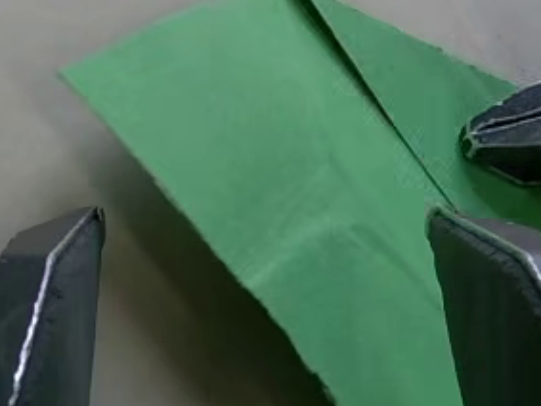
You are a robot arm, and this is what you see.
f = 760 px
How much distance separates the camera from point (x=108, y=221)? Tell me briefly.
From the lens, point (x=108, y=221) is about 11.5 centimeters away.

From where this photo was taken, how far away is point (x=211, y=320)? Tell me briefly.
Point (x=211, y=320) sits 11.6 centimeters from the camera.

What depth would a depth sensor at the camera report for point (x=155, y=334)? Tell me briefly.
Judging by eye, point (x=155, y=334) is 11.0 centimeters from the camera.

